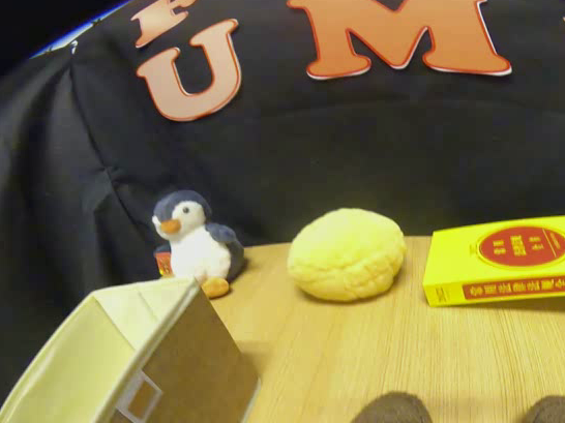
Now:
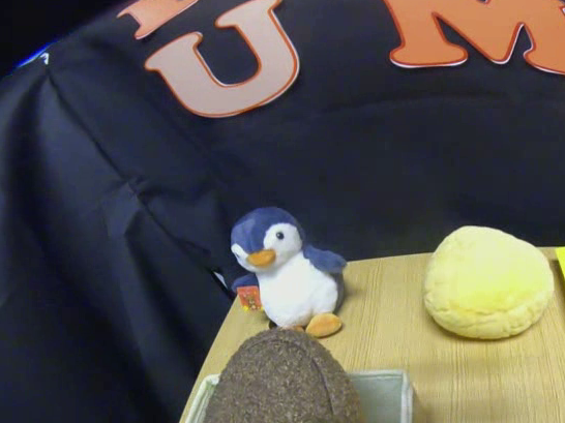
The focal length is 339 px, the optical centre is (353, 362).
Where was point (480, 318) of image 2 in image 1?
[320, 274]
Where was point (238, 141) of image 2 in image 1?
[193, 141]
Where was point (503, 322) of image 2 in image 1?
[342, 279]
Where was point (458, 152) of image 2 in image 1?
[360, 150]
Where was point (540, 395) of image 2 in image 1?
[372, 349]
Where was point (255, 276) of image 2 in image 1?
[169, 244]
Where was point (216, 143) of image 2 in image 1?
[177, 142]
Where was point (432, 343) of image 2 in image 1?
[293, 305]
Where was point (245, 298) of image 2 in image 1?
[162, 263]
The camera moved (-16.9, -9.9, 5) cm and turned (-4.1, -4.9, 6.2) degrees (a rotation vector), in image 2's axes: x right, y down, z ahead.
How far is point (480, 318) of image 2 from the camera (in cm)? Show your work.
Match in image 1: (320, 274)
Lens distortion: too large to triangulate
Depth ≈ 37.3 cm
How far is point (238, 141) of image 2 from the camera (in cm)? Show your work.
Match in image 1: (193, 141)
Lens distortion: too large to triangulate
Depth ≈ 51.5 cm
